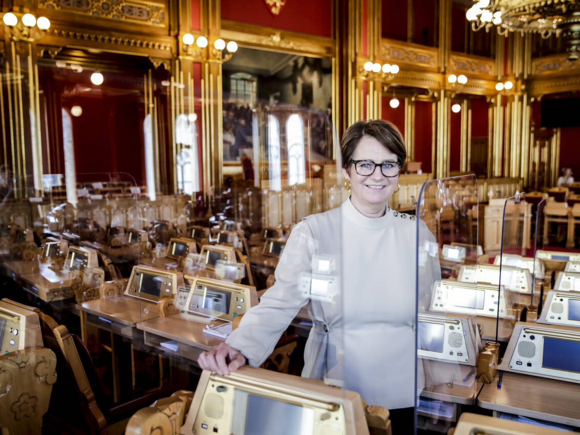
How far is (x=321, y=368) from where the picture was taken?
1.27m

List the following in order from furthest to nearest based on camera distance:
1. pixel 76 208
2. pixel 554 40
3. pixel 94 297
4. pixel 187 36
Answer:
pixel 554 40 → pixel 187 36 → pixel 76 208 → pixel 94 297

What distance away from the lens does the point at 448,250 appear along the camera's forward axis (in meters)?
1.91

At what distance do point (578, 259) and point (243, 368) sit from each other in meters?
3.93

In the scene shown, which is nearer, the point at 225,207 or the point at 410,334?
the point at 410,334

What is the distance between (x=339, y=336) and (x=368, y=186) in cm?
46

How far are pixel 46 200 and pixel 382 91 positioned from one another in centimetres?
834

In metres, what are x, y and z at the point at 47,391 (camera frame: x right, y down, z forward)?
(-1.05, 0.75, 2.07)

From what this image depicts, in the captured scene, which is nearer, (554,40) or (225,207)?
(225,207)

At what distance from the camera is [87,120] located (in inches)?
393

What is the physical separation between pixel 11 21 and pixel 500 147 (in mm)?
12140

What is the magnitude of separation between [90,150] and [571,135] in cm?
1310

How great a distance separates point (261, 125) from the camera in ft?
37.7

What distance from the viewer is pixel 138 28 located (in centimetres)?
816

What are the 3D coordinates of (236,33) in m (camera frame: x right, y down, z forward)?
(-1.04, -3.57, 9.31)

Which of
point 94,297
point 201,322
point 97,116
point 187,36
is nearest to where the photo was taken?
point 201,322

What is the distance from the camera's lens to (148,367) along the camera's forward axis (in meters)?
3.35

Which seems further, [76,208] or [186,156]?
[186,156]

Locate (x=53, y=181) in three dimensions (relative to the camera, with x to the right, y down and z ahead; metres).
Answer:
(-3.29, -0.50, 6.65)

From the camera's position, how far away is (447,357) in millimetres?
1763

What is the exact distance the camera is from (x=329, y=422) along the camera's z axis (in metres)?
1.03

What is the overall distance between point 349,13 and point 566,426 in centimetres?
1028

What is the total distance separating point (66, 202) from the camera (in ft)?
18.9
